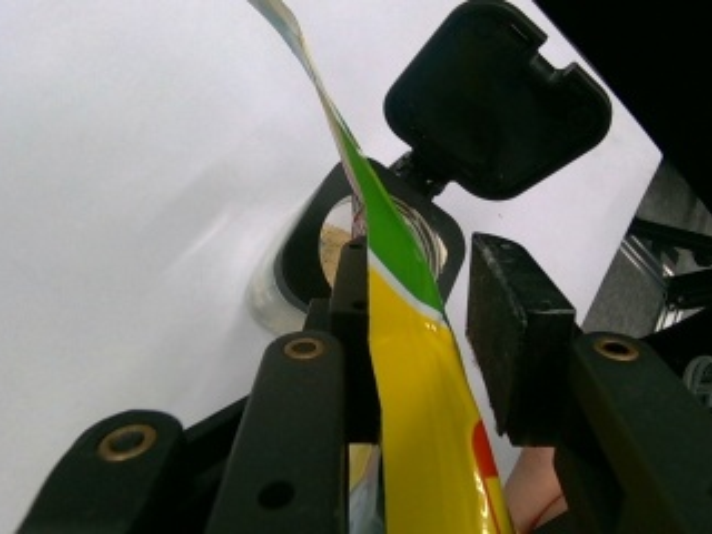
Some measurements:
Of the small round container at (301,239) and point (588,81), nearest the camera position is point (588,81).
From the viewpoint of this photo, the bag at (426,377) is 77 millimetres away.
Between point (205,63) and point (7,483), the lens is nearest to point (7,483).
